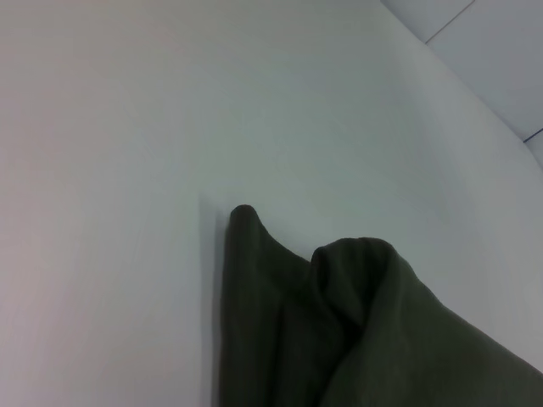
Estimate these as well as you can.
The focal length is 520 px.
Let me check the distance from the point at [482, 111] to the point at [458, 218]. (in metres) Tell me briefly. Straight line: 0.57 metres.
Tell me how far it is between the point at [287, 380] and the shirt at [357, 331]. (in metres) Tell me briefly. Around 0.05 metres.
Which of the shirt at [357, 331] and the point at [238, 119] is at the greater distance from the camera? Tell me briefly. The point at [238, 119] is the more distant one.
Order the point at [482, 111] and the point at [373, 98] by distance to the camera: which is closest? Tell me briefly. Looks like the point at [373, 98].
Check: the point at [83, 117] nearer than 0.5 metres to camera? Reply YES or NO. YES
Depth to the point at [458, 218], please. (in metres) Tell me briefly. Roughly 0.48 metres from the viewpoint.
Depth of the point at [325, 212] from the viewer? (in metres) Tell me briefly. Approximately 0.31 metres.
